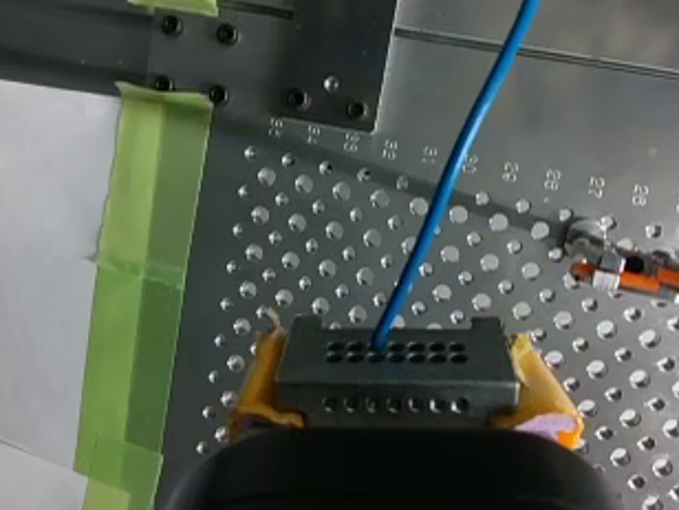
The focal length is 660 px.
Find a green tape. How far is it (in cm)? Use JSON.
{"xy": [164, 122], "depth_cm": 34.5}
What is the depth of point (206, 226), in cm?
34.7
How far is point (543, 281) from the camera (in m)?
0.32
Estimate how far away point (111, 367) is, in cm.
36.5
